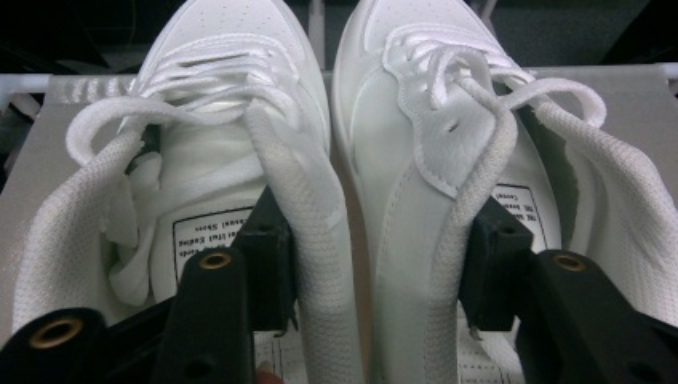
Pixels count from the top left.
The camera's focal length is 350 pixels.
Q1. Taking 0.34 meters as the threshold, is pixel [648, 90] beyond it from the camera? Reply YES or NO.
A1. NO

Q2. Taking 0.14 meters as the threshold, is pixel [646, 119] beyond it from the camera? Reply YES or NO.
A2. YES

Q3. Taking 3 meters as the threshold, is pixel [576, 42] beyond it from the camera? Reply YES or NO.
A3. NO

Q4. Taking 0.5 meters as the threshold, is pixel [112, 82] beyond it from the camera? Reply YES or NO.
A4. NO

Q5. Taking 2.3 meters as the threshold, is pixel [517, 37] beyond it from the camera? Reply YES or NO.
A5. NO

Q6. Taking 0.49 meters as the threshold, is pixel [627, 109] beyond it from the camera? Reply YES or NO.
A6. NO

